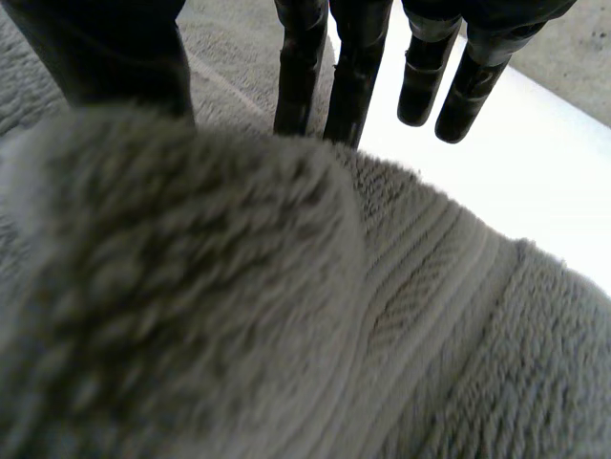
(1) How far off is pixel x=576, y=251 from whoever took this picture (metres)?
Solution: It's 0.304 metres away.
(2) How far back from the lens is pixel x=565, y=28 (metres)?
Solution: It's roughly 0.475 metres from the lens.
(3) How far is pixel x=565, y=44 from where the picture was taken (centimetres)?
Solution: The depth is 48.0 centimetres.
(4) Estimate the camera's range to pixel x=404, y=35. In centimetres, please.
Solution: Depth: 46.9 centimetres.
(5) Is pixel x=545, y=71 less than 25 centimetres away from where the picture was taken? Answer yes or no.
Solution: No
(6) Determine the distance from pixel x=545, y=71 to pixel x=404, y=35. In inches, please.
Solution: approx 8.1 inches
